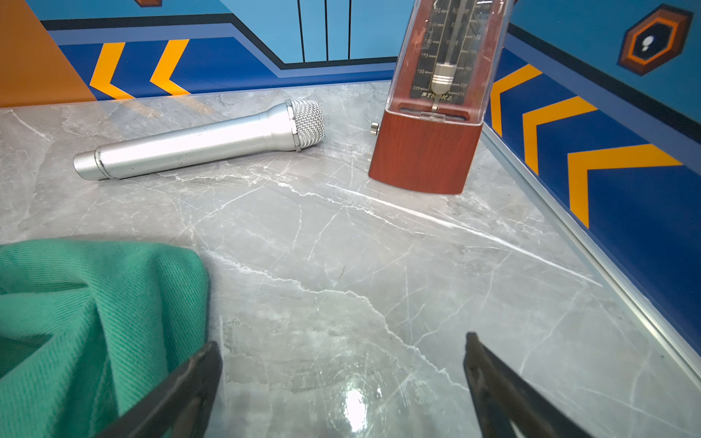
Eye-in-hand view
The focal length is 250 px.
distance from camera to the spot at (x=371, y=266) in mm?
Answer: about 194 mm
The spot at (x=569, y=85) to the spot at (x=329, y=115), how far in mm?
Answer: about 279 mm
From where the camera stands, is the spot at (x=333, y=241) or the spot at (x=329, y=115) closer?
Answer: the spot at (x=333, y=241)
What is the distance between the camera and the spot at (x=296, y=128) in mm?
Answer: about 245 mm
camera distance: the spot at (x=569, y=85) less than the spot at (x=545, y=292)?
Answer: no
